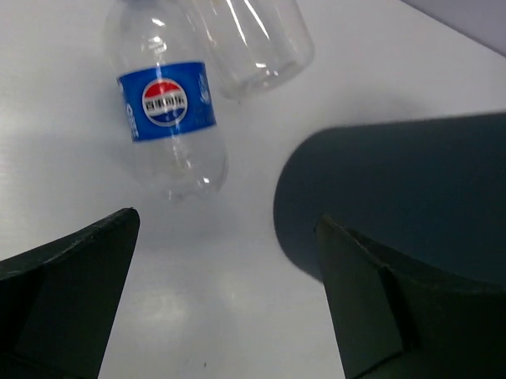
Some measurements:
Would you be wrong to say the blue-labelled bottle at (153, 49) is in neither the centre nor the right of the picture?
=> no
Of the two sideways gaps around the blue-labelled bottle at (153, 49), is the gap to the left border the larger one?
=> no
